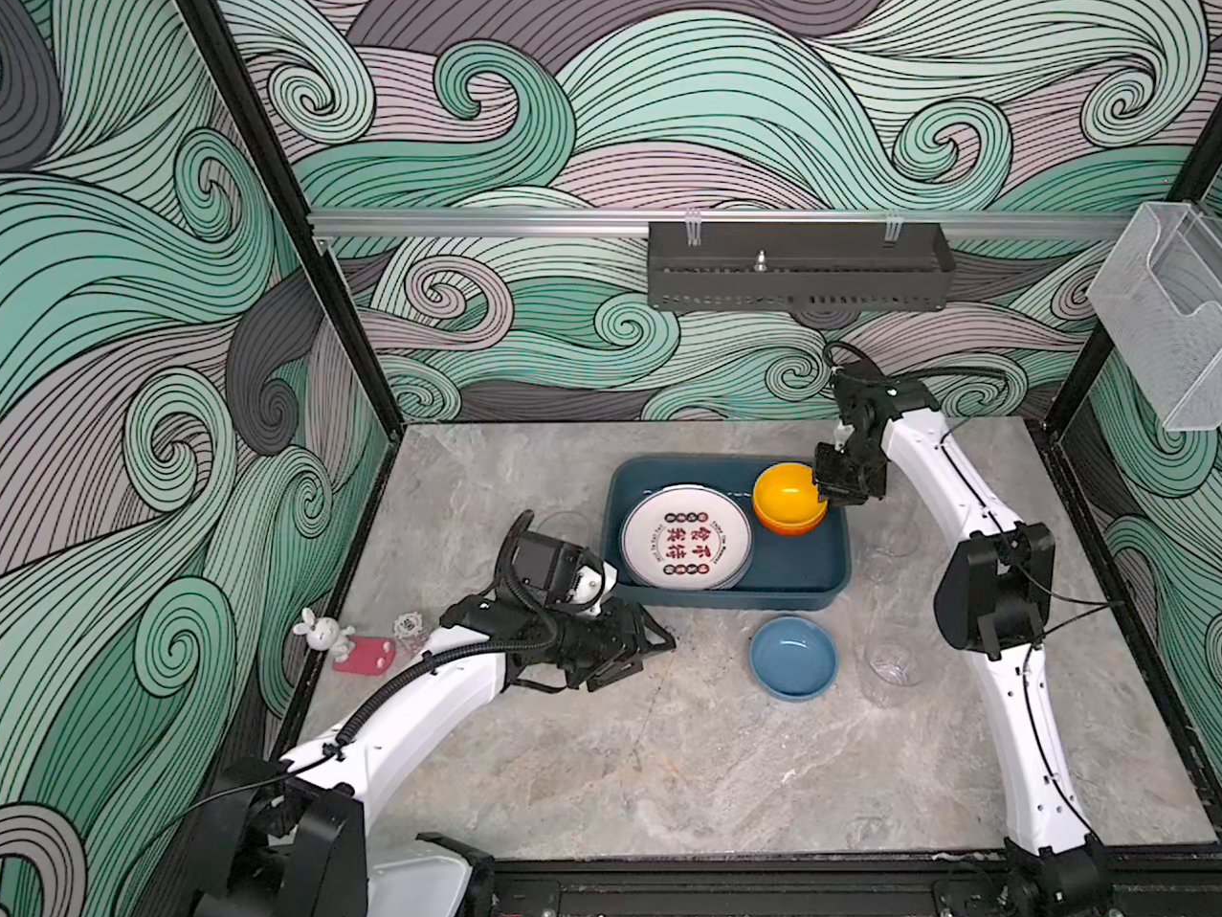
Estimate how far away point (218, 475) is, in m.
0.834
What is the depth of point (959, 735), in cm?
88.5
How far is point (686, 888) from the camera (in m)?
0.777
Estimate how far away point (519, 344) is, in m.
1.170
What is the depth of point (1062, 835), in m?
0.659
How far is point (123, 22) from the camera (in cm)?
69.7
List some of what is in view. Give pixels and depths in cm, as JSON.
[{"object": "clear glass near bowls", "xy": [896, 663], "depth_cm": 93.1}, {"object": "white rabbit figurine", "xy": [321, 632], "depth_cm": 89.0}, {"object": "clear glass", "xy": [887, 540], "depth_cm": 106.6}]
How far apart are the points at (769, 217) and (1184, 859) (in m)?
0.959
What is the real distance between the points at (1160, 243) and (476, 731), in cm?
113.4
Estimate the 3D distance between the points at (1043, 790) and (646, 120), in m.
0.887
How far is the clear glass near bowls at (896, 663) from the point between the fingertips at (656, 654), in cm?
33.4
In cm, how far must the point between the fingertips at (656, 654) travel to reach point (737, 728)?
16.4
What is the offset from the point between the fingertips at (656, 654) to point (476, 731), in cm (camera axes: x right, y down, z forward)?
-23.5, 11.5, 6.4
